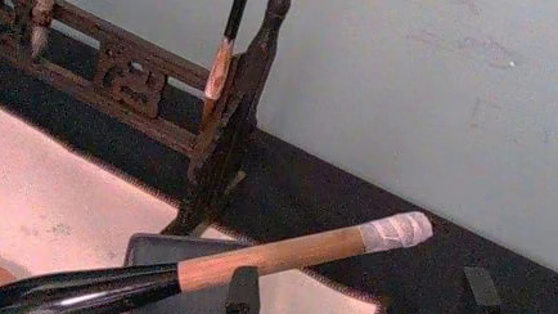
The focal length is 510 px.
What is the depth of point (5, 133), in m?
0.348
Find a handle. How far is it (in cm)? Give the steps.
Location: (401, 230)
Endpoints: (179, 275), (430, 225)
Span in the image = sqrt((430 - 179)^2 + (275 - 225)^2) = 256 px
Real span ≈ 11.2 cm
Depth = focal length * real span / span in the image = 510 * 11.2 / 256 = 22.3 cm
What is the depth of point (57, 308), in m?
0.202
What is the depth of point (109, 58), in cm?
31.7
